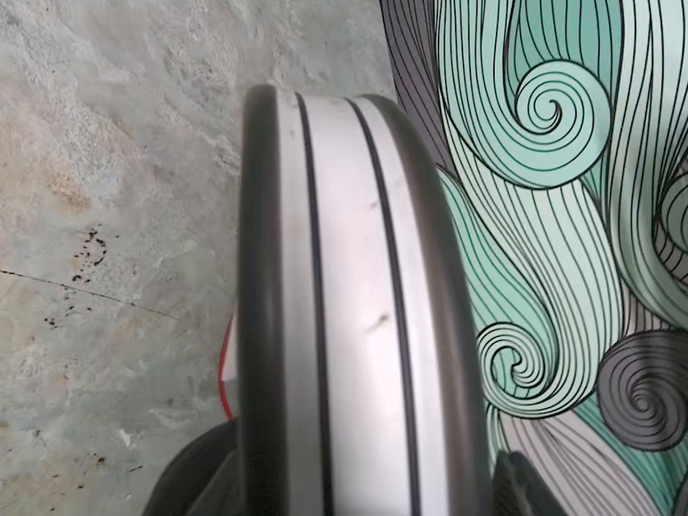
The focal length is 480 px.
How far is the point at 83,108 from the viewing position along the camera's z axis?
12.26 inches

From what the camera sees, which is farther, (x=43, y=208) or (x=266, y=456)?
(x=43, y=208)

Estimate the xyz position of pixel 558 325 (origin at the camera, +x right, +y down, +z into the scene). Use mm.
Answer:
(263, 74, 589)

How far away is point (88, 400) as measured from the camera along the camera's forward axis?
303 mm

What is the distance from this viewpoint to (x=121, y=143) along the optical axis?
330 millimetres

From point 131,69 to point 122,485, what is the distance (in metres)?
0.252

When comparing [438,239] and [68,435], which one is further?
[68,435]

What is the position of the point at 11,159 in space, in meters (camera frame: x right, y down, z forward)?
(-0.185, -0.053, 0.279)

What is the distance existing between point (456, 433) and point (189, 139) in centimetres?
34.8

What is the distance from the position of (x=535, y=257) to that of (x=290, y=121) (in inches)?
22.34

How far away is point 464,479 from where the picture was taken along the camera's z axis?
0.070 m

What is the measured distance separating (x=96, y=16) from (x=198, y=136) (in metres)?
0.100

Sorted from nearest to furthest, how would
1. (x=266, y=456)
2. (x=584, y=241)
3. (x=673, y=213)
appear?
(x=266, y=456)
(x=673, y=213)
(x=584, y=241)

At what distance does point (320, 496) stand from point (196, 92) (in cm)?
36.6

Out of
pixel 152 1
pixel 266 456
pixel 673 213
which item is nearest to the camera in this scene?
pixel 266 456

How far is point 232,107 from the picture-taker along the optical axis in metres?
0.409

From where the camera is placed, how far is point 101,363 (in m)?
0.310

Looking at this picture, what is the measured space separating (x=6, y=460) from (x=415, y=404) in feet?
0.919

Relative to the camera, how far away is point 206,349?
368 millimetres

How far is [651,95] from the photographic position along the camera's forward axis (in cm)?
49.2

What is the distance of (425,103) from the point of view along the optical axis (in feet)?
2.099

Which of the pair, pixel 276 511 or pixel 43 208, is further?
pixel 43 208

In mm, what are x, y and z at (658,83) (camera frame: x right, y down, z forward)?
(338, -176, 486)
